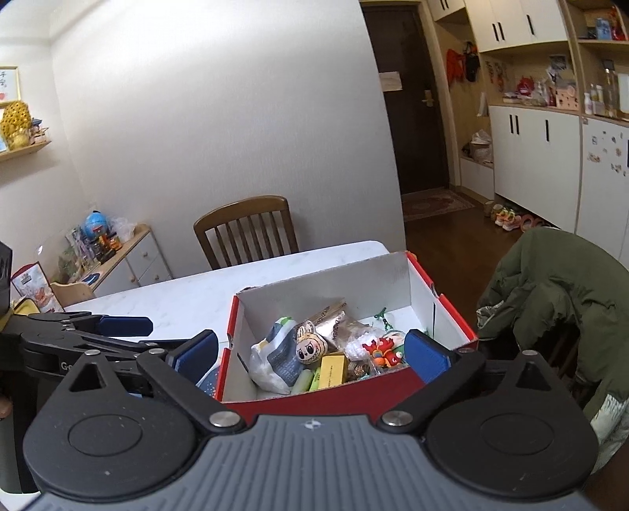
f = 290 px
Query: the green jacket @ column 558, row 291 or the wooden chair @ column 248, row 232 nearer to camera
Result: green jacket
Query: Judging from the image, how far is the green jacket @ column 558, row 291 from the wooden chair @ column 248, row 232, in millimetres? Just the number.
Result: 1234
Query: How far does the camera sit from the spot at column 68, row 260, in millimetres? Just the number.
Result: 969
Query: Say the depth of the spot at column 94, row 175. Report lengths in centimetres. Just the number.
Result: 119.8
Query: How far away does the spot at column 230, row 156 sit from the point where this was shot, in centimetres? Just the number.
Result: 125.2
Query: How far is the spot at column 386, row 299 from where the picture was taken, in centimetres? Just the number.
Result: 46.9
